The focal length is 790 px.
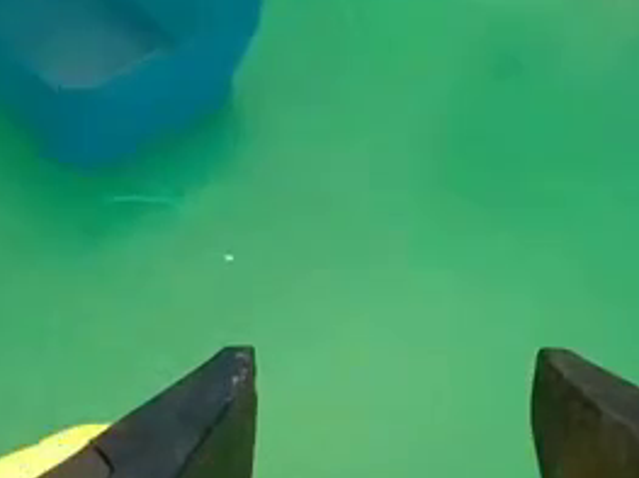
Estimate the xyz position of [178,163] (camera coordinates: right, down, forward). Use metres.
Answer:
(-0.073, -0.039, 0.406)

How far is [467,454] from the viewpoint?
14.08 inches

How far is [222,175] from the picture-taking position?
40.9 centimetres

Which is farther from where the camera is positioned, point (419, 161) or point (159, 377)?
point (419, 161)

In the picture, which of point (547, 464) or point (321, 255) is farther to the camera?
point (321, 255)

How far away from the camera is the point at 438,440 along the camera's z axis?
1.173 ft

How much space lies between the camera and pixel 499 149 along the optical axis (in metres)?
0.476

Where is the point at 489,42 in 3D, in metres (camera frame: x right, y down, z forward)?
(0.114, -0.132, 0.532)

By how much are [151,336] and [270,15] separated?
23.4cm

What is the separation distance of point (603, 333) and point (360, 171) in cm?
15.6

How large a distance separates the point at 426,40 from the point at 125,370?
0.988 feet

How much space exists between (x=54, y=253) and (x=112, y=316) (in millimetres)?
42

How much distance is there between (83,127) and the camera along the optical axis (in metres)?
0.362

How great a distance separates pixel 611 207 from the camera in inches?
18.61

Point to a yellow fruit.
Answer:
[23,471]

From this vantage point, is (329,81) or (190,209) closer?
(190,209)

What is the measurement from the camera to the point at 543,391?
91 millimetres

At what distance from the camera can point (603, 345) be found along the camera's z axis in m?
0.413
